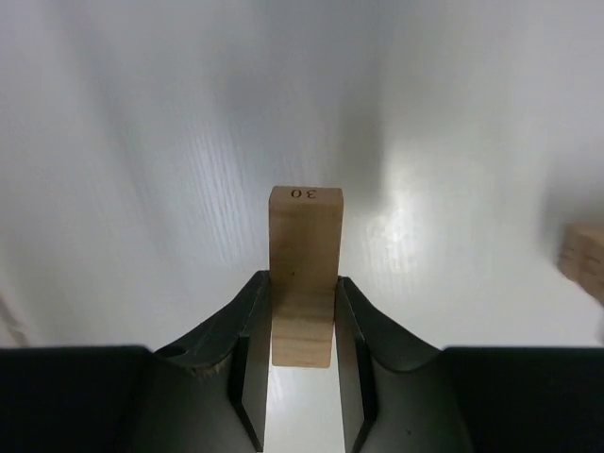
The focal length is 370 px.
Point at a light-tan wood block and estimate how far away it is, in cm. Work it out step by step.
Location: (305, 255)
Endpoints: (270, 276), (337, 278)
Size in the image = √((337 − 270)² + (278 − 276)²) = 67 px
Real size ≈ 2.3 cm
Distance = focal length × real size / size in the image = 370 × 2.3 / 67 = 12.7 cm
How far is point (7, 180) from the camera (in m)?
0.20
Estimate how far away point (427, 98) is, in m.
0.16
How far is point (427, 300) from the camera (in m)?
0.21
